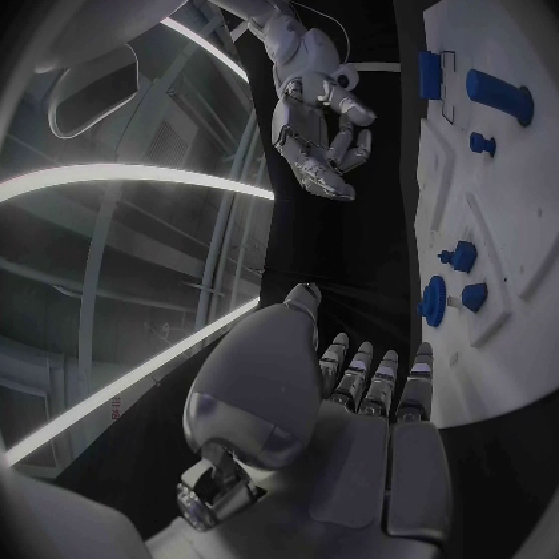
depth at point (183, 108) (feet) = 6.4
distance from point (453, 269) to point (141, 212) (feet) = 8.2
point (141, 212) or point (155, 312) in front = point (141, 212)
